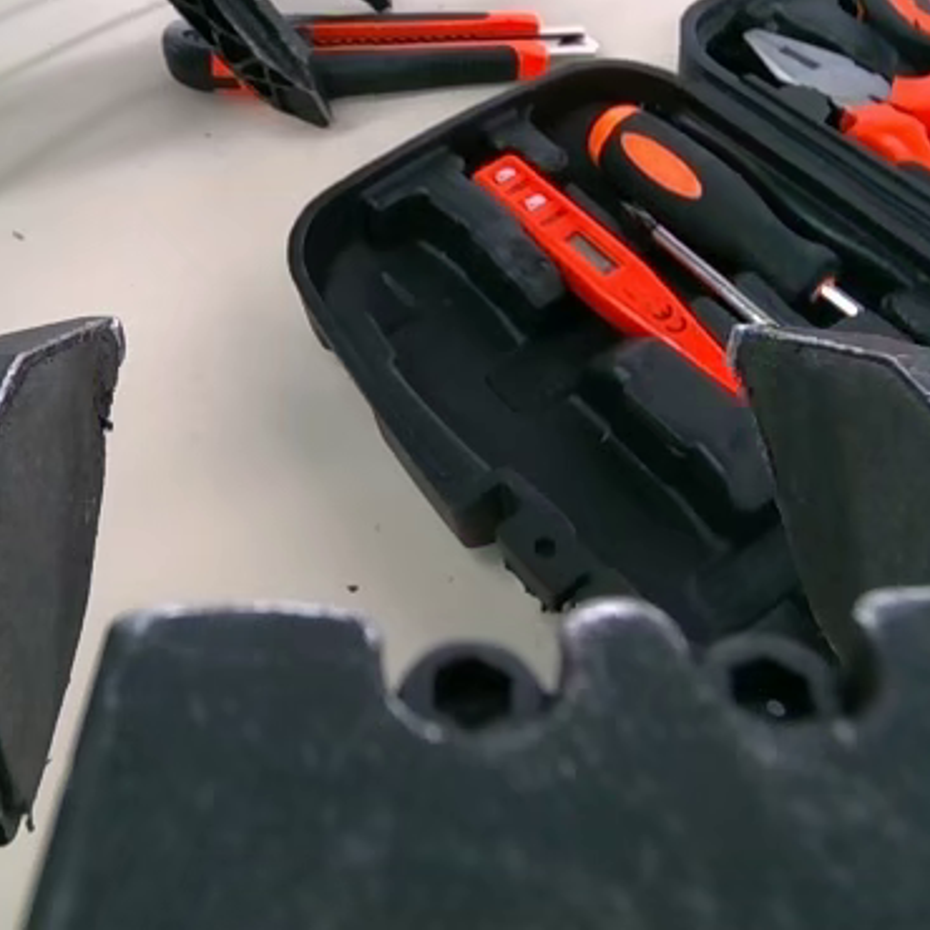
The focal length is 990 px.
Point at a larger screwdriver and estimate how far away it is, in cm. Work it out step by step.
Pixel: (652, 162)
Edge pixels: (595, 123), (860, 310)
Span in the image = sqrt((860 - 595)**2 + (310 - 123)**2) = 324 px
Real span ~ 9.3 cm
Distance = focal length * real span / span in the image = 990 * 9.3 / 324 = 28.4 cm
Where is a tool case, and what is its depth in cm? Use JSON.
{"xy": [561, 438], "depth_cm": 24.4}
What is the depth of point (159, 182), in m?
0.327
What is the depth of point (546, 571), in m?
0.202
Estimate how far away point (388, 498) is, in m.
0.246
